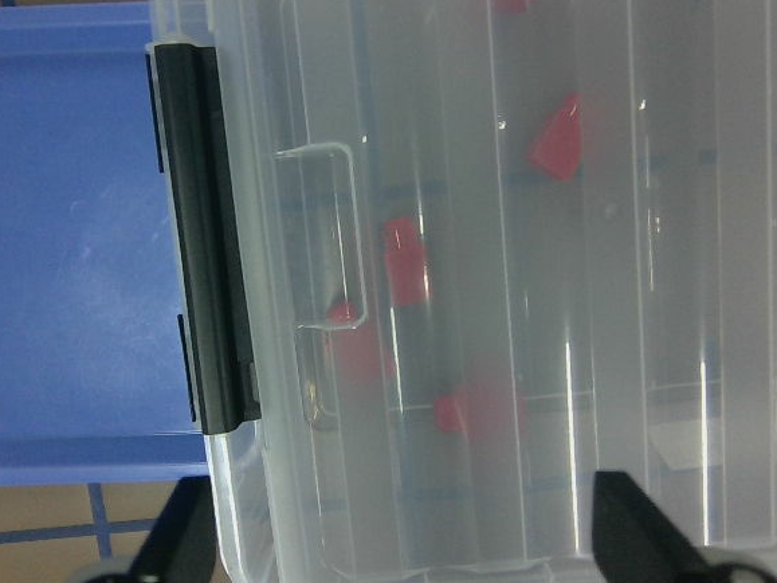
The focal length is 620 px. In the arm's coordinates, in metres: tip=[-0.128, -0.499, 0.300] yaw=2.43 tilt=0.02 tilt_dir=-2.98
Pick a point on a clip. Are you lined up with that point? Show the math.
Clip: at (207, 241)
Spot straight below the gripper: (367, 301)
Error right in the image ≈ -0.074 m
Error up in the image ≈ 0.057 m
Image right, in the arm's axes = (cos(yaw), sin(yaw)) = (cos(2.43), sin(2.43)) = (-0.757, 0.653)
Image up, in the arm's axes = (-sin(yaw), cos(yaw)) = (-0.653, -0.757)
Move = error right × image right + error up × image up = -0.074 × (-0.757, 0.653) + 0.057 × (-0.653, -0.757) = (0.019, -0.091) m
New position = tip + move = (-0.128, -0.499) + (0.019, -0.091) = (-0.109, -0.590) m
Distance to move = √(0.019² + (-0.091)²) = 0.093 m
Lined up (within 0.02 m)? 0.093 ≥ 0.02, so no
